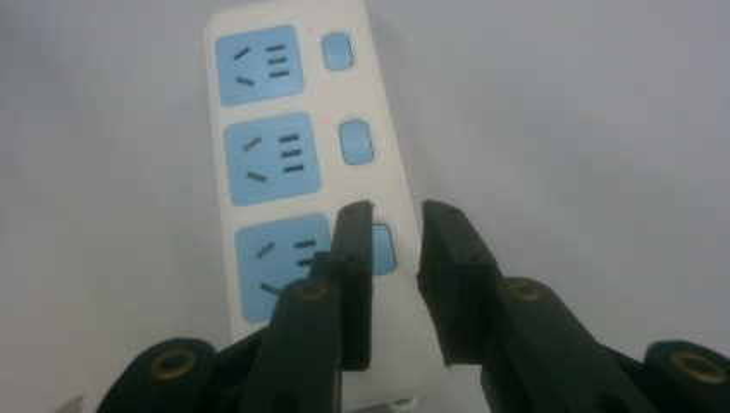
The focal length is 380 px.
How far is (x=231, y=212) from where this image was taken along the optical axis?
0.14 meters

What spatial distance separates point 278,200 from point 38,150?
0.13 meters

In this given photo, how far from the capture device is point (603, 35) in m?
0.19

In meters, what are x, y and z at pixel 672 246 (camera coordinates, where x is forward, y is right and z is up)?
(0.160, 0.133, -0.018)

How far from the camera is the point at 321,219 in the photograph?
13.6 centimetres

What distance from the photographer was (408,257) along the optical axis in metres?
0.13

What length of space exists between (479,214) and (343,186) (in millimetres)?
65

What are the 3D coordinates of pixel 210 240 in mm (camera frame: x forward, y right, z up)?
(166, -68, -15)

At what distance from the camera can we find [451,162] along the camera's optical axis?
17.2 cm

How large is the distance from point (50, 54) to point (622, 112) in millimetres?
286

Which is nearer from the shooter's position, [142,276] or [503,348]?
[503,348]

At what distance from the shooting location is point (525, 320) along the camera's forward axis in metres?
0.06

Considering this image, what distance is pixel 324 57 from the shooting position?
0.15m

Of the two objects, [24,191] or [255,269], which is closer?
[255,269]

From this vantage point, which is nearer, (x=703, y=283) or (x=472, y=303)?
(x=472, y=303)

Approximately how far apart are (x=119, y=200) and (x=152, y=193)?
1.5 centimetres

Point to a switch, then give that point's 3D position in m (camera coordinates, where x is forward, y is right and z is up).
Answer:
(357, 143), at (0.144, -0.003, 0.024)

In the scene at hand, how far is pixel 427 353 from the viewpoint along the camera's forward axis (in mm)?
124
